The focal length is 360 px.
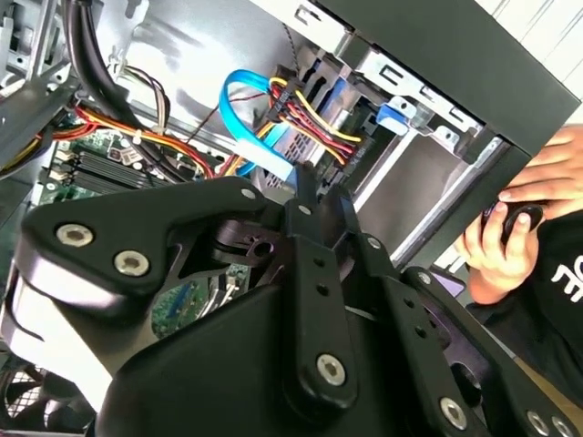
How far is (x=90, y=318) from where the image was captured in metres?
0.07

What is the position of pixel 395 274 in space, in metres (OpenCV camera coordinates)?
(0.034, 0.019, 0.116)

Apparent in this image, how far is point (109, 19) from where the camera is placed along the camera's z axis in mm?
225

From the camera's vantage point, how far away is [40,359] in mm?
76

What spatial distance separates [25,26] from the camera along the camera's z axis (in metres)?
0.26

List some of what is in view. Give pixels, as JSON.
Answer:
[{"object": "blue cable", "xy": [228, 106]}]

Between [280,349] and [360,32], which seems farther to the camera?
[360,32]

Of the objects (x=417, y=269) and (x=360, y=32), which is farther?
(x=360, y=32)

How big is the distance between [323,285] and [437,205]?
0.16m

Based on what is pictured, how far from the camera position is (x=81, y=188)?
32.6 cm

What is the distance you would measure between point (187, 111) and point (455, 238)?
24.7 centimetres

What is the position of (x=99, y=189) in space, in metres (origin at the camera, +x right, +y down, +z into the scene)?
(-0.176, -0.025, 0.331)

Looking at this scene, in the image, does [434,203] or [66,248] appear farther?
[434,203]

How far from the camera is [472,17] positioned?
0.15 meters

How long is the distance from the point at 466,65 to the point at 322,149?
0.08m

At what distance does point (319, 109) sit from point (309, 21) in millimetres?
89

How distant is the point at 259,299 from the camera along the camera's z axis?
8.1cm

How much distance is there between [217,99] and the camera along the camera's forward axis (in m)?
0.33
